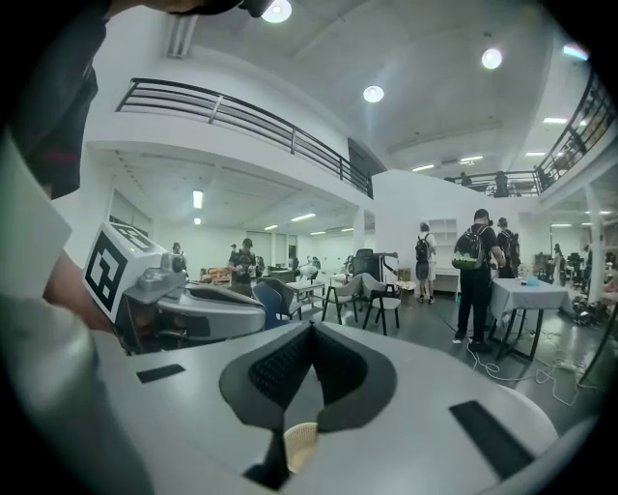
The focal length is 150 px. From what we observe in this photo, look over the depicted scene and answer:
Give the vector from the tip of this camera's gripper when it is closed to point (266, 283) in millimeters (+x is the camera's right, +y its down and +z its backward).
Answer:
(-446, 277, -1301)

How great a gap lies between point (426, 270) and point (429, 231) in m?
1.02

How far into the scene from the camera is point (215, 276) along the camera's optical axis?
5357 millimetres

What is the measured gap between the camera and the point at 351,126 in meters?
4.11

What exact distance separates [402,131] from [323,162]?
14.236 ft

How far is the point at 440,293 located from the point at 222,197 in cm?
638.5

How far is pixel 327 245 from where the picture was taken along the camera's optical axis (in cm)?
632.3

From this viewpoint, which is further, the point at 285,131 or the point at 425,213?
the point at 425,213

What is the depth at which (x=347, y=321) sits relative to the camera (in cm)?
222.0

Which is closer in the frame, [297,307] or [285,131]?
[297,307]

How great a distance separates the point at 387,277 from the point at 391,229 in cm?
169.5

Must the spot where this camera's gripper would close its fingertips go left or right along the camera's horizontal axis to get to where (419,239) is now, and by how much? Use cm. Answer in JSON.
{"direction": "right", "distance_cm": 251.3}

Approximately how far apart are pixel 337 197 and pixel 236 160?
7.630 feet

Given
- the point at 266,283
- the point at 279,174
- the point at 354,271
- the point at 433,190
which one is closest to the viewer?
the point at 266,283

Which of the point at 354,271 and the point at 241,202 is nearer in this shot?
the point at 354,271

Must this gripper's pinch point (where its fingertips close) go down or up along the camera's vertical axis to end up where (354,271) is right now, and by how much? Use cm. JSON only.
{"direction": "down", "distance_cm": 33.6}

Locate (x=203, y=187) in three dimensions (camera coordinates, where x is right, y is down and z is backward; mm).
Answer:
(-2643, -1542, -2905)

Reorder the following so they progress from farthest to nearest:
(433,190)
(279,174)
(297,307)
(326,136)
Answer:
(326,136), (433,190), (279,174), (297,307)

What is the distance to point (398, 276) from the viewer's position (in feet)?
10.66

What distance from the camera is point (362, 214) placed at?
4.03 meters

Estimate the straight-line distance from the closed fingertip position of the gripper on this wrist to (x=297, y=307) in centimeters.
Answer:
179.3

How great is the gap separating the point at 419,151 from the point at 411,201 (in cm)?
421.3

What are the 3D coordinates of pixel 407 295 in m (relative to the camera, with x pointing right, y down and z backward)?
(2.441, 1.152, -3.318)

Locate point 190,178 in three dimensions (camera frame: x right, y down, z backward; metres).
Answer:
(-2.675, -1.591, -2.479)

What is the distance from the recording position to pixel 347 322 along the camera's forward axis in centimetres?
218.3

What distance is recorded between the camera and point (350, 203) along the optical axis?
3719 mm

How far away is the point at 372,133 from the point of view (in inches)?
181.66
